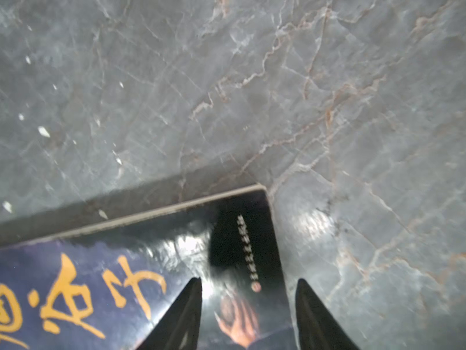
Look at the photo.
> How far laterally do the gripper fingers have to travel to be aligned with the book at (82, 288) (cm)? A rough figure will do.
Left: 10 centimeters.
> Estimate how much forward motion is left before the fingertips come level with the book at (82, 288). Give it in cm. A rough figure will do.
1 centimeter.
